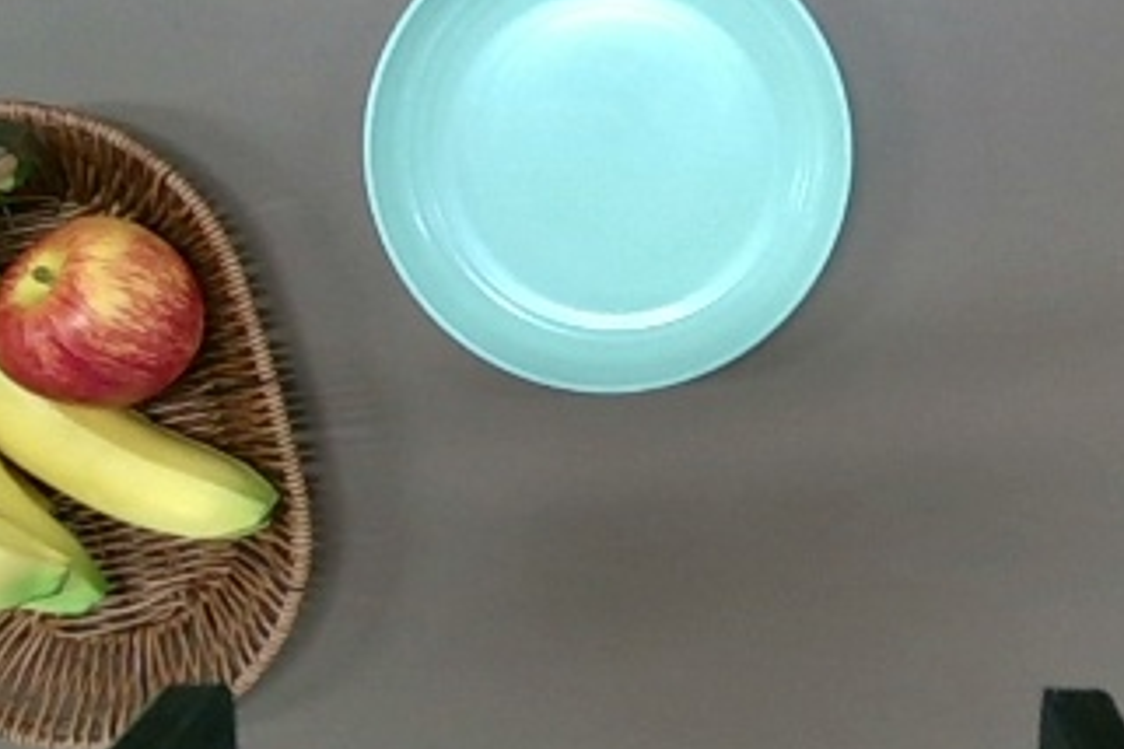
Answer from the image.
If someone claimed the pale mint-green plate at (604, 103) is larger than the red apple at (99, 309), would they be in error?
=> no
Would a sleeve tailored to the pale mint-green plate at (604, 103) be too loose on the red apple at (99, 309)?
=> yes
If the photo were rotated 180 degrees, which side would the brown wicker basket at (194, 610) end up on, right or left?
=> right
